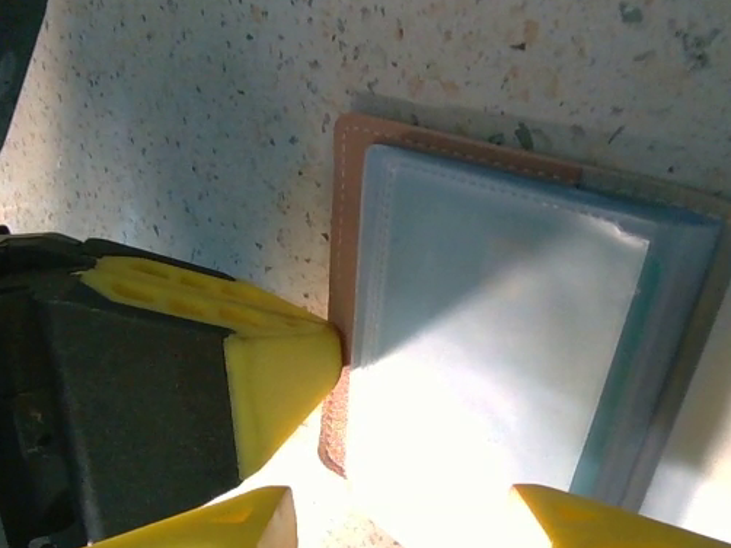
Q1. Please estimate how far pixel 270,184 lies from pixel 478,445. Measure in cm. Digits only.
A1. 9

Q2. ok so pixel 302,306 and pixel 478,445, which one is further away from the camera in this shot
A2. pixel 302,306

Q3. Say the depth of pixel 270,184. Measure in cm. Digits only.
A3. 17

Q4. Depth-wise, how much farther is pixel 310,254 than pixel 602,191? Measure in cm. Digits only.
A4. 6

Q5. How far from the camera would you say pixel 235,226 is? Measure in cm. Digits only.
A5. 18

